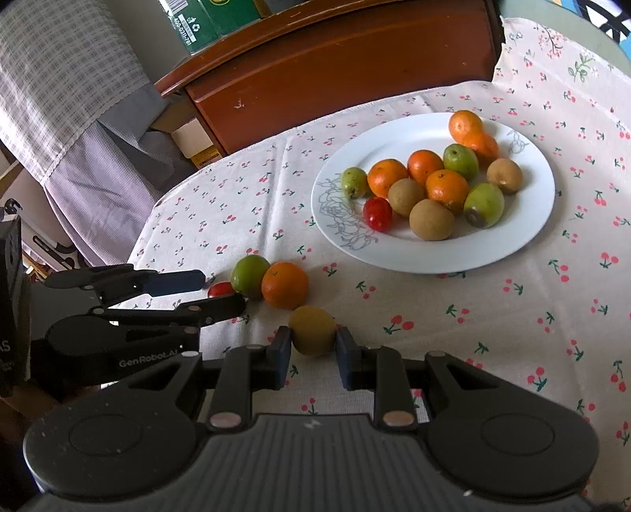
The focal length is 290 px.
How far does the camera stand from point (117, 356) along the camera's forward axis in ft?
0.388

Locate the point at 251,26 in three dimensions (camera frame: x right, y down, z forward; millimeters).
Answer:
(-72, -284, 260)

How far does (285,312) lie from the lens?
0.203 meters

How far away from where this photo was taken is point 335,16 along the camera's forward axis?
25.8 centimetres

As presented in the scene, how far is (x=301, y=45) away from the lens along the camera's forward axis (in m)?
0.294

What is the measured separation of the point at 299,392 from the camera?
0.161m

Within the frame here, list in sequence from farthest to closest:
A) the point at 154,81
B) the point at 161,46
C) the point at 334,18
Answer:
1. the point at 154,81
2. the point at 161,46
3. the point at 334,18

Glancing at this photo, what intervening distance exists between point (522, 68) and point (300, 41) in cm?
28.1

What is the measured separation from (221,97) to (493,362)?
428 millimetres

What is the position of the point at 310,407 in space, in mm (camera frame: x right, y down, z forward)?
(-1, 81, 153)

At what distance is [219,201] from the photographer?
349mm

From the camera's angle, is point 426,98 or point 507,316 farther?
point 426,98

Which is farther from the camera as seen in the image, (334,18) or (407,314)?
(334,18)

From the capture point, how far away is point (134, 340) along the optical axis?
12.9 centimetres

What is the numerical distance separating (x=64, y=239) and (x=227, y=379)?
33.57 inches

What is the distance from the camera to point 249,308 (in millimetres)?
220

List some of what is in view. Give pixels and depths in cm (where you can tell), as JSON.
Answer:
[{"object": "brown kiwi", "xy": [312, 330], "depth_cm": 14.1}, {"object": "white plate", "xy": [536, 221], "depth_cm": 14.9}, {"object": "red tomato", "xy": [221, 289]}, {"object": "orange", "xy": [284, 284], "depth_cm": 19.2}, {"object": "green fruit", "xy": [250, 275], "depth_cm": 20.8}, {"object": "checked cloth", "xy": [67, 79]}]

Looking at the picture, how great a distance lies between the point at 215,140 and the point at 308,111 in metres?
0.156
